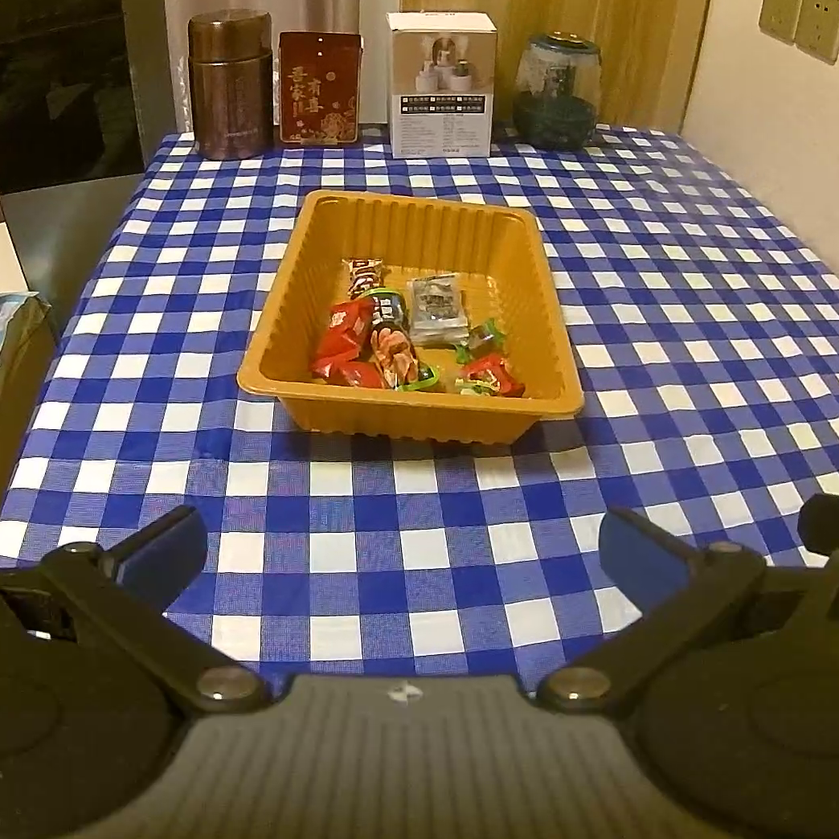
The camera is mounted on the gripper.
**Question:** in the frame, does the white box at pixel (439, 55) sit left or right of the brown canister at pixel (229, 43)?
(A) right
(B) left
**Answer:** A

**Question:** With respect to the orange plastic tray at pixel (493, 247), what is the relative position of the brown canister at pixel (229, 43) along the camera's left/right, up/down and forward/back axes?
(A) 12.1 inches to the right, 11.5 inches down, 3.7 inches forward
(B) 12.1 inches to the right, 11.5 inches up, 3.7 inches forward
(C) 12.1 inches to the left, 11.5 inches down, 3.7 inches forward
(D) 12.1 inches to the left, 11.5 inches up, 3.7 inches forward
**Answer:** D

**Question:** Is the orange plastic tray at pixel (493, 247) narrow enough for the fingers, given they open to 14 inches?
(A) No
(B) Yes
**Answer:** B

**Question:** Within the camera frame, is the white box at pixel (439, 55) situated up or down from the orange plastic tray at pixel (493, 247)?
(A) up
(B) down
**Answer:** A

